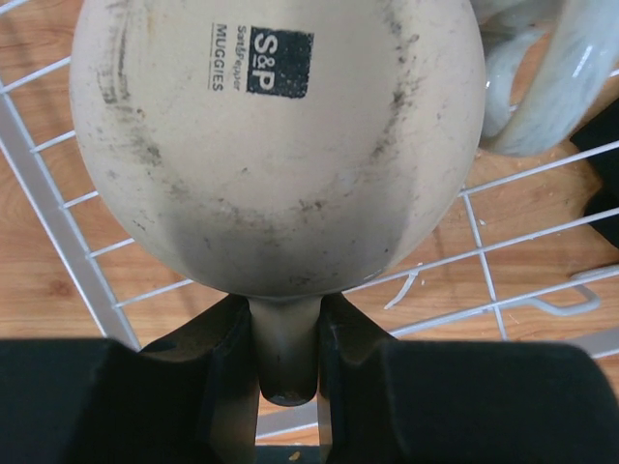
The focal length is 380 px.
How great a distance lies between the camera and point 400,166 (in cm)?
7.0

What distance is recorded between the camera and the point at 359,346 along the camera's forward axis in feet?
0.245

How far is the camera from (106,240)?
219 millimetres

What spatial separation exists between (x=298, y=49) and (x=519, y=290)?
0.201 metres

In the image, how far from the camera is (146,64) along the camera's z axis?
0.218 ft

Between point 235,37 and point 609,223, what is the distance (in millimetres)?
205

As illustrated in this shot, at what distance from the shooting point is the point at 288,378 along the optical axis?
0.340 ft

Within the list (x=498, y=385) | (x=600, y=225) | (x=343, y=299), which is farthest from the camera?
(x=600, y=225)

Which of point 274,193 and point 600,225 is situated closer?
point 274,193

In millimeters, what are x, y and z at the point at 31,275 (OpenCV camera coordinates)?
(-169, 28, 229)

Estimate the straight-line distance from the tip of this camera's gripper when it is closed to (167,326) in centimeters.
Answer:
12.0

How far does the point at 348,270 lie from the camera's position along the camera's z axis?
79mm

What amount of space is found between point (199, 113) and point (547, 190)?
0.636 ft

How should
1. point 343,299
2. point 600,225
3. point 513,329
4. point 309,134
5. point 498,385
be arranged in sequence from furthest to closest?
point 513,329, point 600,225, point 343,299, point 309,134, point 498,385

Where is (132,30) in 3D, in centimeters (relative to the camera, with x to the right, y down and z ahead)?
(-3.1, -3.5, 6.6)

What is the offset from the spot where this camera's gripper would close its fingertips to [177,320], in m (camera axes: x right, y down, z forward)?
(-0.072, 0.036, 0.080)

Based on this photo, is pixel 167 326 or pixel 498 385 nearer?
pixel 498 385

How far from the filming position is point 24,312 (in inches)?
9.28

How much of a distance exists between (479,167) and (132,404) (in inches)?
7.66

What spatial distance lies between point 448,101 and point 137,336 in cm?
22.9

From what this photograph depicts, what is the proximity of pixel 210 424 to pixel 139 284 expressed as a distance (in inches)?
7.10

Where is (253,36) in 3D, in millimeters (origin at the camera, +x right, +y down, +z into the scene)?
(-9, -33, 64)

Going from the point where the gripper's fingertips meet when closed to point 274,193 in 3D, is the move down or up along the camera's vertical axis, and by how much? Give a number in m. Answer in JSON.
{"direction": "up", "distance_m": 0.026}

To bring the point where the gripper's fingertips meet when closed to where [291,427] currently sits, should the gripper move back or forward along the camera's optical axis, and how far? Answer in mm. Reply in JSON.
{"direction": "forward", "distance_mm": 26}

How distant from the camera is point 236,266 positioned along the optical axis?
0.255 feet

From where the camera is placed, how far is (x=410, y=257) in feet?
0.688
